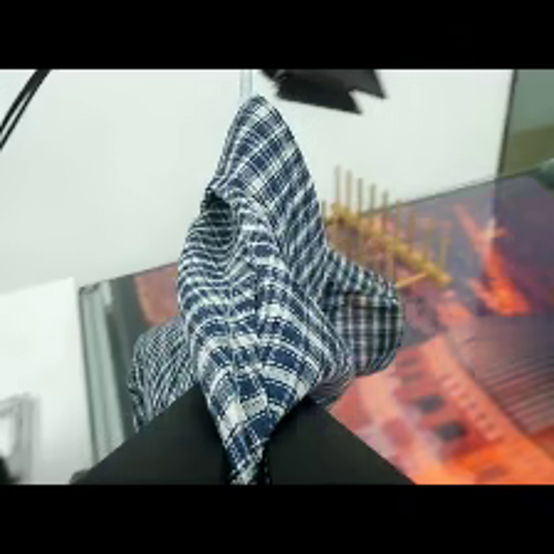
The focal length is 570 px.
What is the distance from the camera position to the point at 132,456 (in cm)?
9.9

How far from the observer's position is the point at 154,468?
0.100 meters

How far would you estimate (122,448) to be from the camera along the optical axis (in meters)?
0.100

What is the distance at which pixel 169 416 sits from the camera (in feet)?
0.371

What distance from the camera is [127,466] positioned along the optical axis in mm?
100

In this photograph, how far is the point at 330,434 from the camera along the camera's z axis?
101mm

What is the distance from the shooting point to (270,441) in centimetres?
10.0

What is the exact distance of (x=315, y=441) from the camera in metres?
0.099
